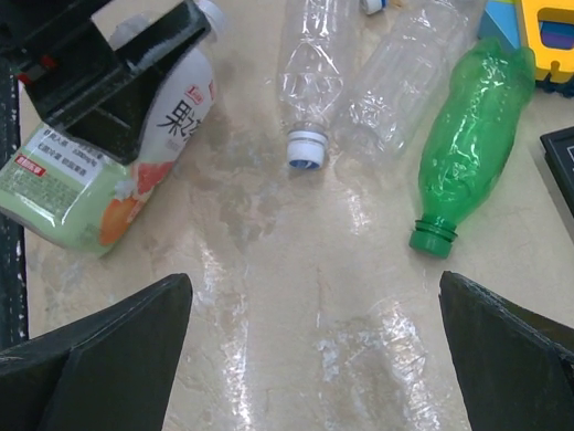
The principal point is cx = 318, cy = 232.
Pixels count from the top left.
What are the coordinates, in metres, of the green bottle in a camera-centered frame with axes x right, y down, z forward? (0.122, -0.102, 0.303)
